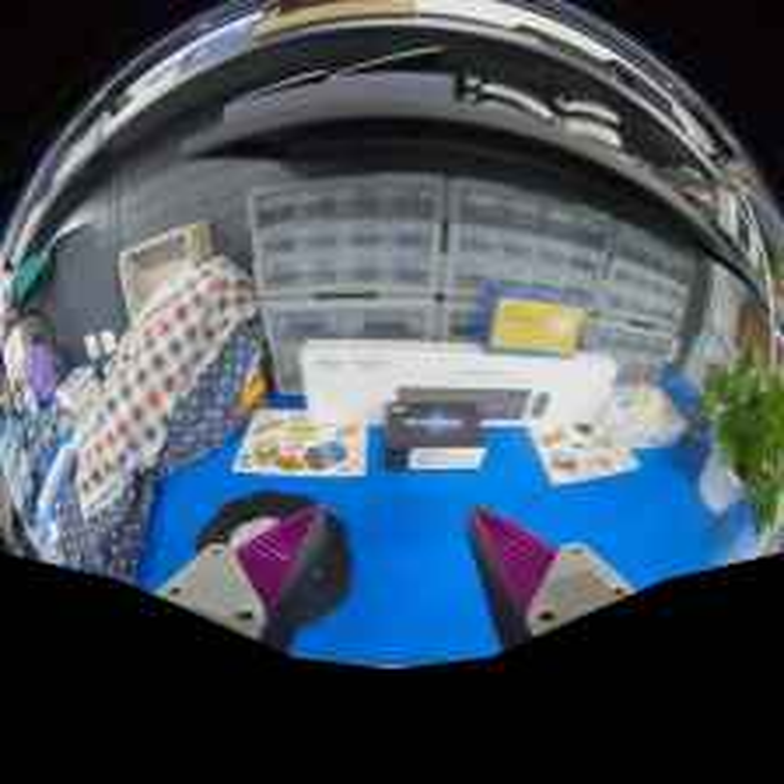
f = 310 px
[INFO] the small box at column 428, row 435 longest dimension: 14.2 cm.
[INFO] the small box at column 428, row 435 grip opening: 9.7 cm.
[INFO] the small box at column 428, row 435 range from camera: 42.8 cm.
